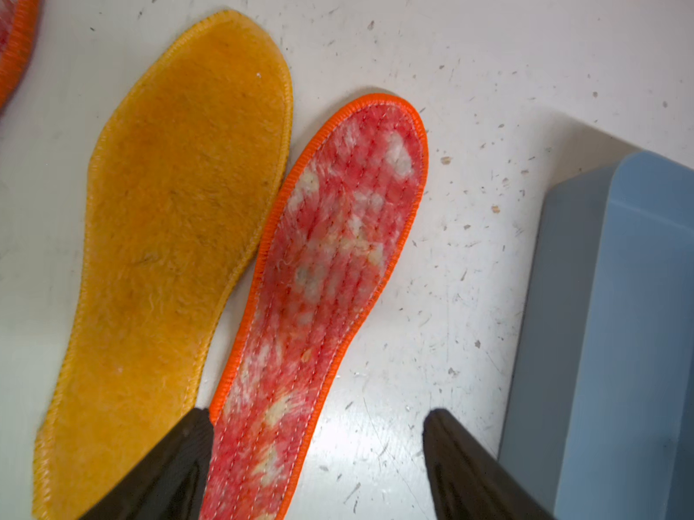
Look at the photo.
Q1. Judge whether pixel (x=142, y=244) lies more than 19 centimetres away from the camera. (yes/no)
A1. no

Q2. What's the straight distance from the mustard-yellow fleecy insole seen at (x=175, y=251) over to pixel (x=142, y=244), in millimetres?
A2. 14

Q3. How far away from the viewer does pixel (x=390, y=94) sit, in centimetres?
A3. 16.8

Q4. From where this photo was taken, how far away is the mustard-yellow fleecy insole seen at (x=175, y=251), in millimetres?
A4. 130

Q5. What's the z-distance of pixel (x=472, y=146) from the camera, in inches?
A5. 7.3

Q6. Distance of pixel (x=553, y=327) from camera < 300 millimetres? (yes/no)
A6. yes

